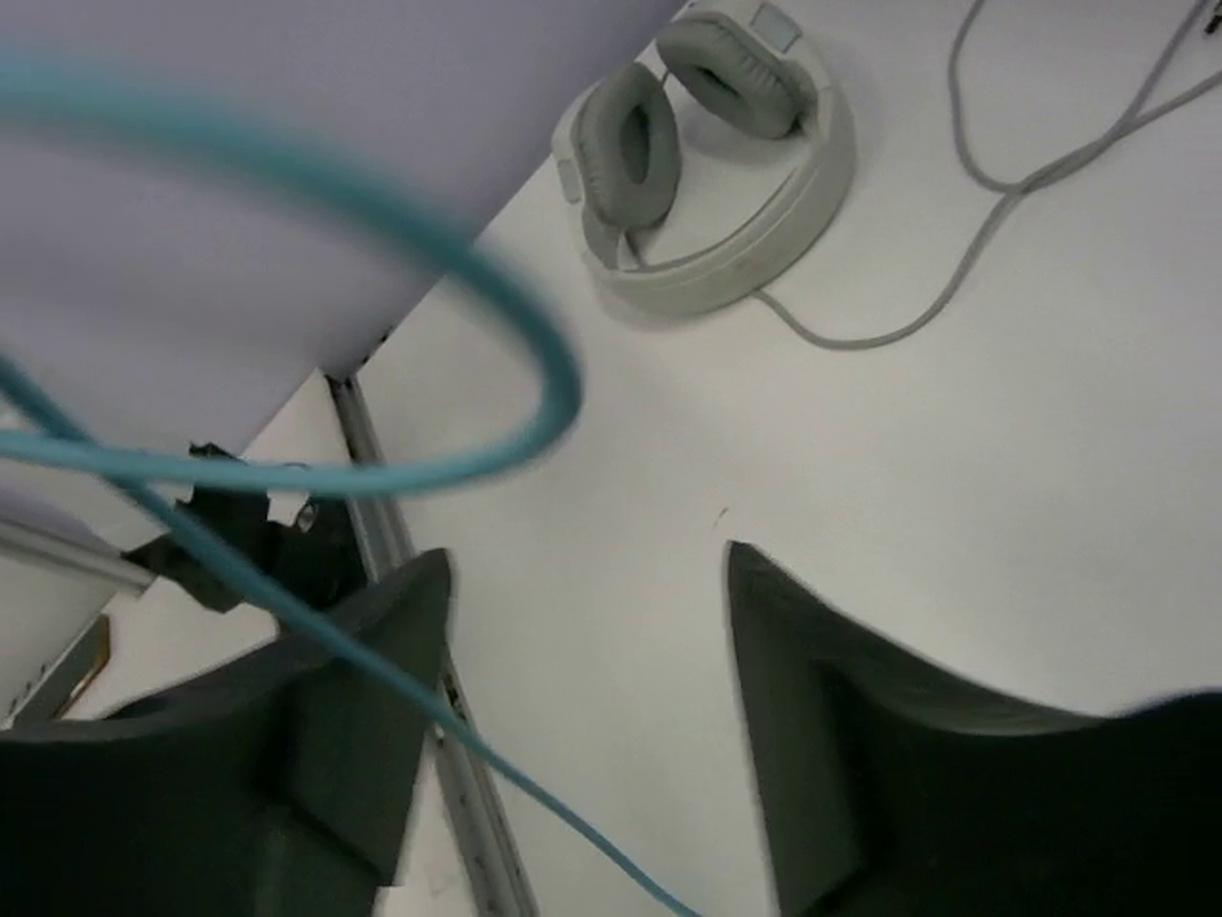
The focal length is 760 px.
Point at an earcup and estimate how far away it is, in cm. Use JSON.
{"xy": [625, 132], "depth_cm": 49.4}
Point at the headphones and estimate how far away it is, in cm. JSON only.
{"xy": [739, 56], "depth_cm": 43.0}
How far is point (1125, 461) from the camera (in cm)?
28.5
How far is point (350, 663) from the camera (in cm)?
9.2
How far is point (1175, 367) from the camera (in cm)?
28.9
